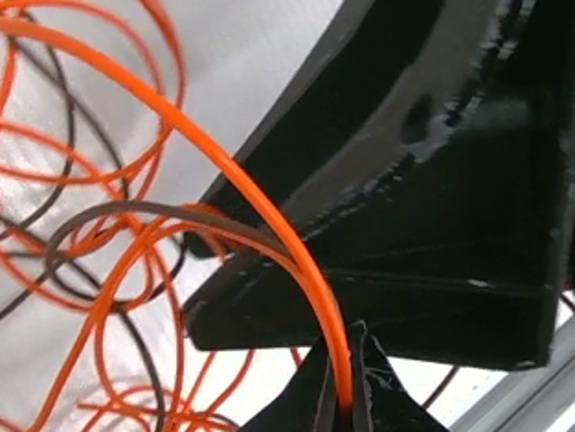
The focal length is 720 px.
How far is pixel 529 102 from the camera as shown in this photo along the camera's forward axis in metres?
0.118

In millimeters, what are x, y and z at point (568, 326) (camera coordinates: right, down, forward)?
(130, 51, 321)

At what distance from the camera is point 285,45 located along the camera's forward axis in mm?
253

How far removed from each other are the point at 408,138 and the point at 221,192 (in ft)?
0.221

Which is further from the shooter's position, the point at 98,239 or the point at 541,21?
the point at 98,239

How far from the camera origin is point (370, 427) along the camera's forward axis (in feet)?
0.303

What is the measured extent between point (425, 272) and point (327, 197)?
0.085 feet

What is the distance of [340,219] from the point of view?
14.0cm

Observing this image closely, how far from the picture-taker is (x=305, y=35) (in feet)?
0.841

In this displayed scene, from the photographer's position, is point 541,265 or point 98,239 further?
point 98,239

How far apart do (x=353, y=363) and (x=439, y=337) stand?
4.0 cm

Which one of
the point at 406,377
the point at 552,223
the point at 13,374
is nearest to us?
the point at 552,223

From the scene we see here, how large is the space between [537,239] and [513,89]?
32 mm

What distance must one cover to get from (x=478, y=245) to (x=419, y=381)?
5.87 inches

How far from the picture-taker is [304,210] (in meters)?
0.142

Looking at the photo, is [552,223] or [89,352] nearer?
[552,223]

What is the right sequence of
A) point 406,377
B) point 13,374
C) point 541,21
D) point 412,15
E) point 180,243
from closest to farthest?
point 541,21 → point 412,15 → point 13,374 → point 180,243 → point 406,377

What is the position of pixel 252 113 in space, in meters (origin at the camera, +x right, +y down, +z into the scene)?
(-0.011, -0.034, 0.247)

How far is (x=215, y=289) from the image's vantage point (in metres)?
0.161

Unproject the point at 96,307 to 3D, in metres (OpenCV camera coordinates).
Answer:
(-0.057, 0.028, 0.219)

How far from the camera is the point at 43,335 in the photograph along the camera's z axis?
214mm

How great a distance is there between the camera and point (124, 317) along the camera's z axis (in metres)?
0.225

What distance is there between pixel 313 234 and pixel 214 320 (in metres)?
0.035
